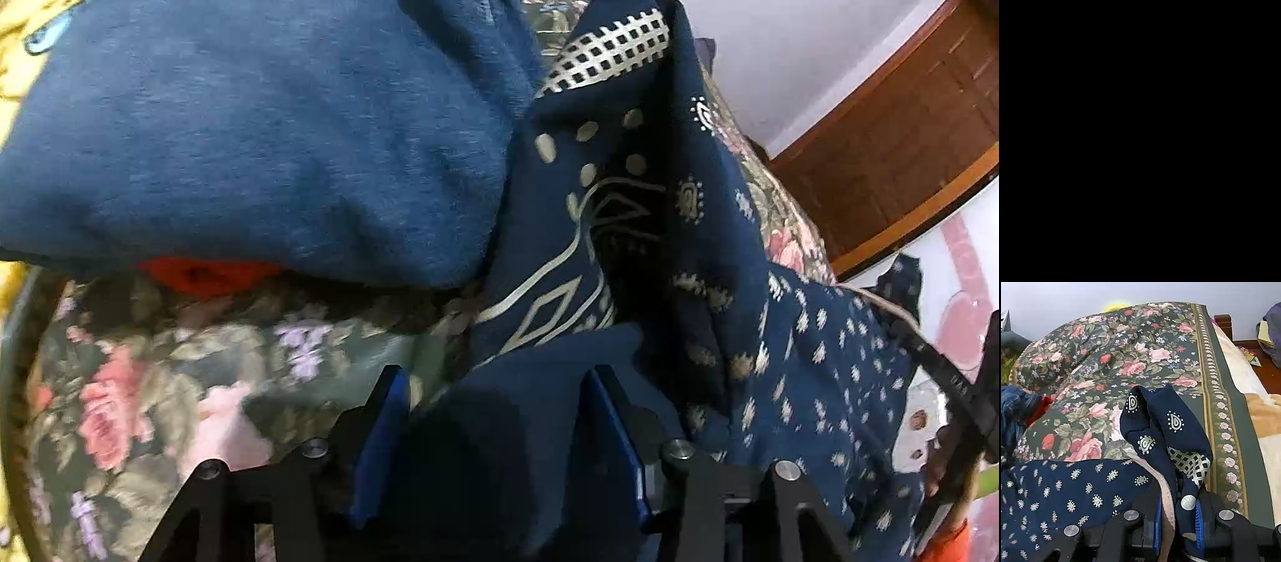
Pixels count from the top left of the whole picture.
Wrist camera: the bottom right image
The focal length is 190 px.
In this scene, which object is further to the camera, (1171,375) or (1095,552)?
(1171,375)

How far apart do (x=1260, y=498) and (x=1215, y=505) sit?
0.321 ft

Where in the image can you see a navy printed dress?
(1062, 499)

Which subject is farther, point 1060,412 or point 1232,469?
point 1060,412

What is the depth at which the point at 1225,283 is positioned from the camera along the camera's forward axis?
947 millimetres

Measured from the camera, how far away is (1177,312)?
0.55 m

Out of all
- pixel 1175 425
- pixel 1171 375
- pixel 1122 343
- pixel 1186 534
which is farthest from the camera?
pixel 1122 343

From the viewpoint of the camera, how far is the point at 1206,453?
0.359 ft

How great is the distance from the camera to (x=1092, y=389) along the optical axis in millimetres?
344

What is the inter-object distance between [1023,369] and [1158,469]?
0.65 meters

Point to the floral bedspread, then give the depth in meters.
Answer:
(1124, 355), 0.464 meters

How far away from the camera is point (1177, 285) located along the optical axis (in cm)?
104.1

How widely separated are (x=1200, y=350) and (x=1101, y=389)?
0.26m

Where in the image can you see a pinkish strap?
(1167, 505)

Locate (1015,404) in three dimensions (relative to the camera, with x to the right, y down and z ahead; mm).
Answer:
(-283, -42, 364)

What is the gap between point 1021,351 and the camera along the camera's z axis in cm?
145.1

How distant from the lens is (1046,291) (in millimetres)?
1145

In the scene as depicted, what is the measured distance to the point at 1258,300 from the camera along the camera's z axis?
3.133ft

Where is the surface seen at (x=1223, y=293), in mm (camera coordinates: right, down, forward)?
(510, -885, 1003)

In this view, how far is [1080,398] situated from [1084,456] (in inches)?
4.89
